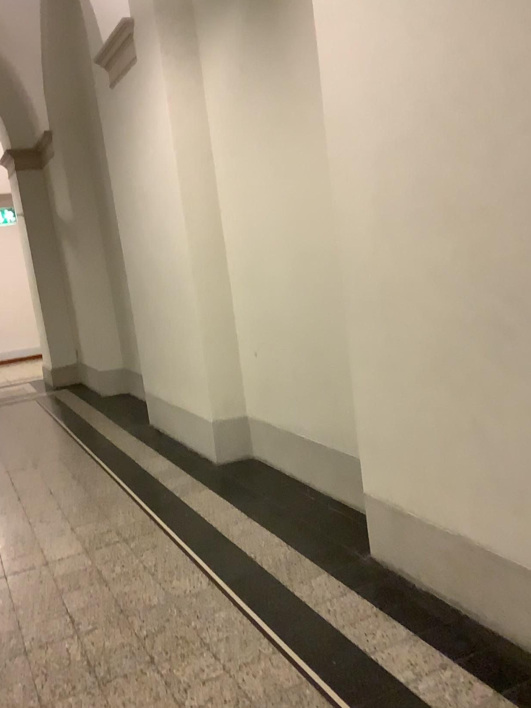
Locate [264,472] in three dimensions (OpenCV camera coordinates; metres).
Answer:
(-0.01, 0.77, 4.46)

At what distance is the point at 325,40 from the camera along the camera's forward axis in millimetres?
2623

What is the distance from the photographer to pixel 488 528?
236cm

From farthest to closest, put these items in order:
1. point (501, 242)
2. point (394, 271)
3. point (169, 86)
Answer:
point (169, 86)
point (394, 271)
point (501, 242)

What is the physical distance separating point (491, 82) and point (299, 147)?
1612 mm

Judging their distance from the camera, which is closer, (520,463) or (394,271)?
(520,463)

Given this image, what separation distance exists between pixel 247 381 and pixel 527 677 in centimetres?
277

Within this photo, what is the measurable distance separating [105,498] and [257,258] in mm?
1769

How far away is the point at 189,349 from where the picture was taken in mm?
4765

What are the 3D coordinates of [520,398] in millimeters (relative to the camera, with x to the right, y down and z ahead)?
(775, 134, 2125)

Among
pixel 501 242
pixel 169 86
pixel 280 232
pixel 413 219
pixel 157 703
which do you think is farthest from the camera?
pixel 169 86

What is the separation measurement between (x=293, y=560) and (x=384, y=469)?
63cm

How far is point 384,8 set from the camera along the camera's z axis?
93.3 inches

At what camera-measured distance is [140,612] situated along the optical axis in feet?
9.25

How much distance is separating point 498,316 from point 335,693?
4.20 feet

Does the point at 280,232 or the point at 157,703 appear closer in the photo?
the point at 157,703

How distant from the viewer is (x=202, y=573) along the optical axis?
10.2ft

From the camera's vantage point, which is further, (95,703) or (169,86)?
(169,86)

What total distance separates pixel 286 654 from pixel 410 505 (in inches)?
29.9

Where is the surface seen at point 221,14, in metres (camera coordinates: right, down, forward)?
(-0.26, -2.00, 4.11)

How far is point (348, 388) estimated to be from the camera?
344cm

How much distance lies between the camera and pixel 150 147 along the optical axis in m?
4.71

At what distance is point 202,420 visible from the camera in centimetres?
477
